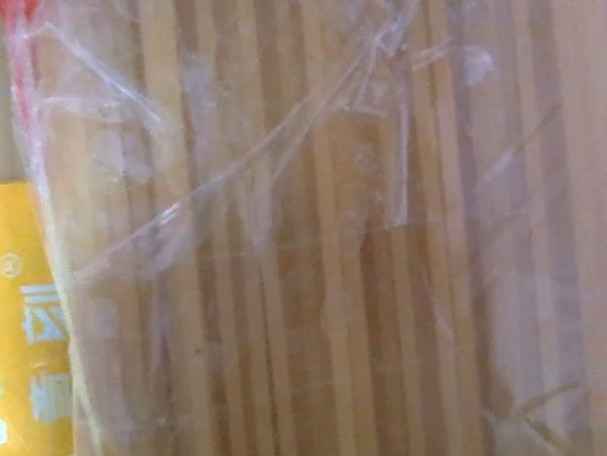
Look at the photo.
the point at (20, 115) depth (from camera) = 0.069 m
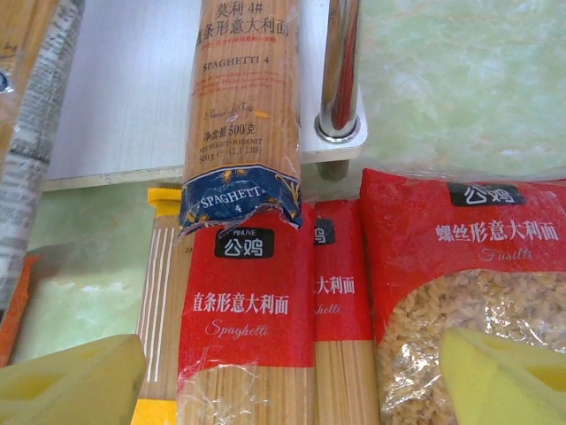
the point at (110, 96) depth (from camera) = 0.271 m
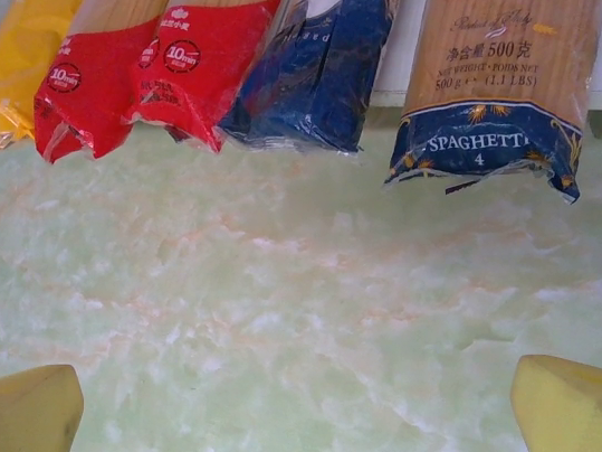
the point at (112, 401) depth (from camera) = 0.314 m
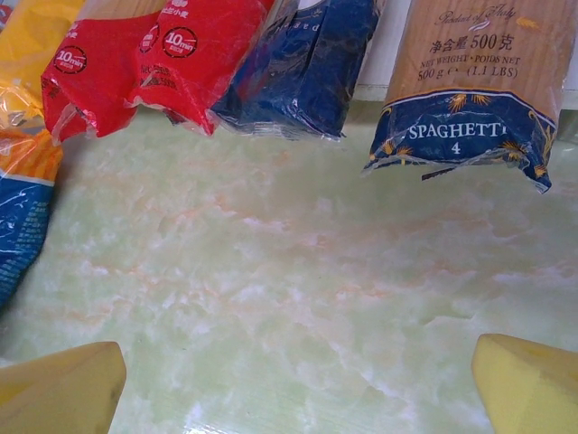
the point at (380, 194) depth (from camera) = 0.248 m
